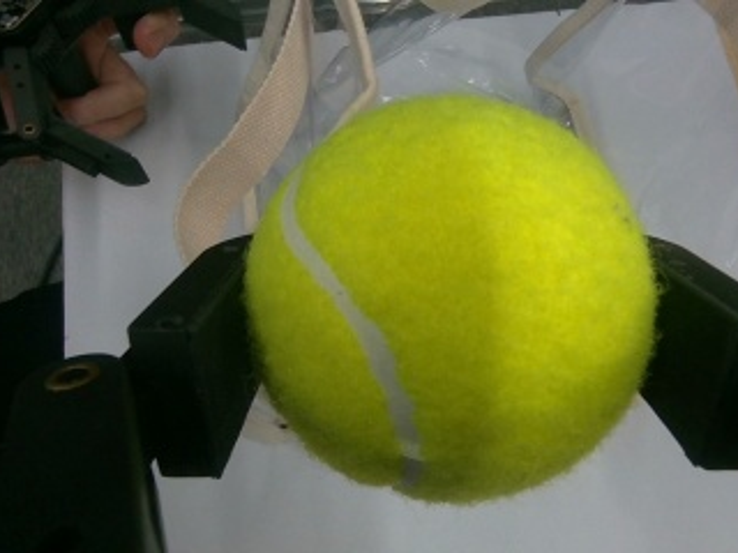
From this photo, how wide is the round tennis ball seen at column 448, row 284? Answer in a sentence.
The span of the round tennis ball seen at column 448, row 284 from edge to edge is 0.064 m.
